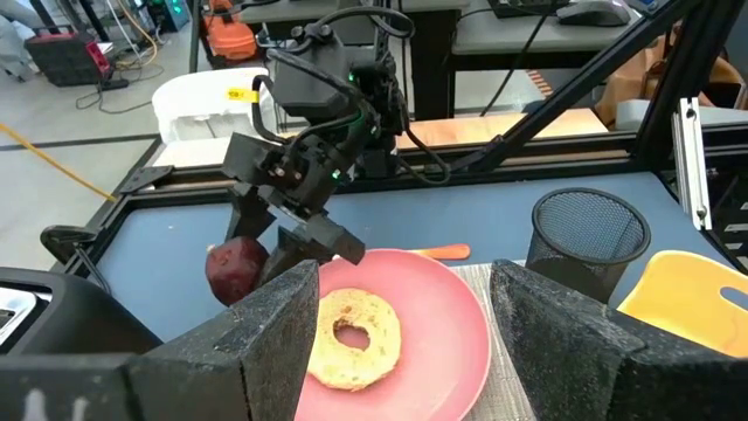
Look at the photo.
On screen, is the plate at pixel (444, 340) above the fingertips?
No
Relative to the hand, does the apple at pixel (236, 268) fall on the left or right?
Left
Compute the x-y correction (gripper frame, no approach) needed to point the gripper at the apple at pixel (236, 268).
Left: 13.4cm and down: 10.3cm
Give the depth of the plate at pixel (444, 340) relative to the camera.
~35.0cm
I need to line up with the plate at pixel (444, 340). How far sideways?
Right: 5.2cm
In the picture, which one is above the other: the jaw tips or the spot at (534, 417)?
The jaw tips
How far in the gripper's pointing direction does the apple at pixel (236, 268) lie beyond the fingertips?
~19.9cm
